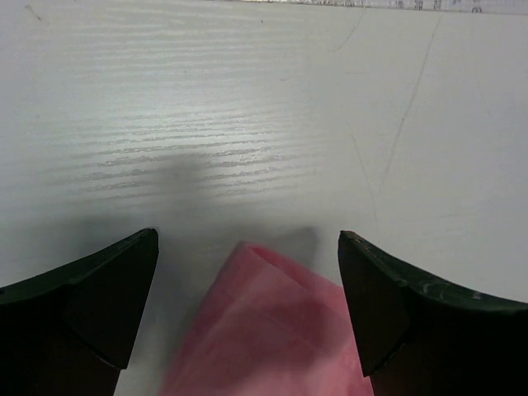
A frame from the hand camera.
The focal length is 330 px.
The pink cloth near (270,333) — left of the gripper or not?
No
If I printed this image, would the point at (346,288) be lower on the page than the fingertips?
Yes
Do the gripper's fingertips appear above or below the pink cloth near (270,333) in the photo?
Above
